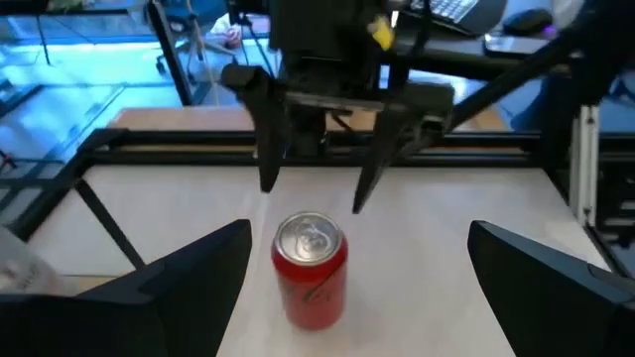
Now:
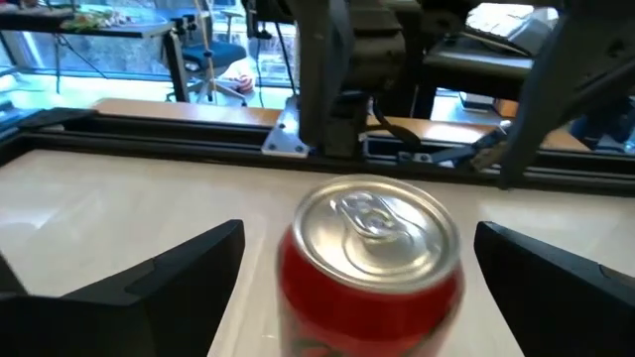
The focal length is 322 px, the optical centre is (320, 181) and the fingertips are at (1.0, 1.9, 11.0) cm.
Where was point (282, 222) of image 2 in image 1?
[274, 206]
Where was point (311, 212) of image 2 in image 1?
[283, 231]
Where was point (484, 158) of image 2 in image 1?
[409, 148]
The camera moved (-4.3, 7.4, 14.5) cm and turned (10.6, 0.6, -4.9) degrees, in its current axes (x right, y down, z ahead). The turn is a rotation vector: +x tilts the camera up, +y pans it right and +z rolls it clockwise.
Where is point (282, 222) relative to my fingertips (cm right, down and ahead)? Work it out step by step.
In image 1: (274, 206)
Lens distortion: small
Without the rotation = (274, 206) rotated by (-10.6, -0.6, 4.9) degrees = (264, 263)
Parallax in y = 263 - 222 = 41 px
Pixels from centre = 263 - 181 = 82 px
Depth = (focal length * move down - pixels from centre * move ahead) / parallax = (322 * 7.4 - 82 * 14.5) / 41 = (2382.8 - 1189) / 41 = 1193.8 / 41 = 29.1 cm
Right of the camera = (x - centre x) * depth / focal length = (282 - 320) * 29.1 / 322 = -3.4 cm
Down from the camera = (y - centre y) * depth / focal length = (222 - 181) * 29.1 / 322 = 3.7 cm
From the fingertips = (right, down, depth) - fingertips = (-3.4, 3.7, 29.1) - (1.0, 1.9, 11.0) = (-4.4, 1.8, 18.1) cm
Would the fingertips close on that exact spot? no
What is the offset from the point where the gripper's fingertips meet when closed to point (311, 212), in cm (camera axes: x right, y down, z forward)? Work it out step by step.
In image 1: (283, 231)
Lens distortion: small
Without the rotation = (283, 231) rotated by (-10.6, -0.6, 4.9) degrees = (271, 291)
Parallax in y = 291 - 212 = 79 px
Pixels from centre = 291 - 181 = 110 px
Depth = (focal length * move down - pixels from centre * move ahead) / parallax = (322 * 7.4 - 110 * 14.5) / 79 = (2382.8 - 1595) / 79 = 787.8 / 79 = 10.0 cm
Right of the camera = (x - centre x) * depth / focal length = (311 - 320) * 10.0 / 322 = -0.3 cm
Down from the camera = (y - centre y) * depth / focal length = (212 - 181) * 10.0 / 322 = 1.0 cm
From the fingertips = (right, down, depth) - fingertips = (-0.3, 1.0, 10.0) - (1.0, 1.9, 11.0) = (-1.3, -0.9, -1.0) cm
Would the fingertips close on that exact spot? maybe
